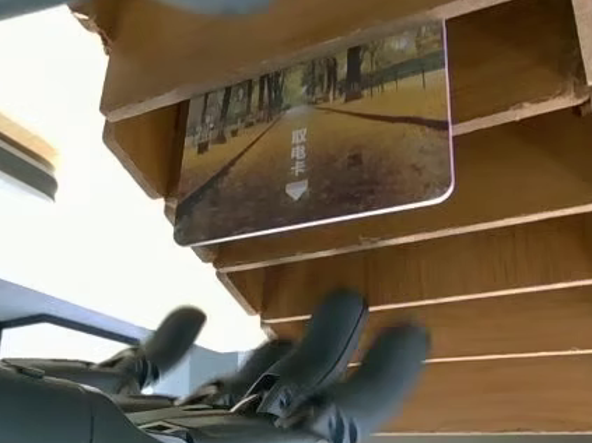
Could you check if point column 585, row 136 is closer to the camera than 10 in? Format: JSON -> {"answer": true}
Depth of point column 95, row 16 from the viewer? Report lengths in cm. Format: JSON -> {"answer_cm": 15.3}
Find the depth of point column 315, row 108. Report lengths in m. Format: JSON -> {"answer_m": 0.118}
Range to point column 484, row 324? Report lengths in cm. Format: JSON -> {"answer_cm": 18.1}
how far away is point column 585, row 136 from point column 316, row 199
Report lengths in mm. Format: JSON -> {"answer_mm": 71}
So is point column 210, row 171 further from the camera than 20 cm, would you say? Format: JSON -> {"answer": false}
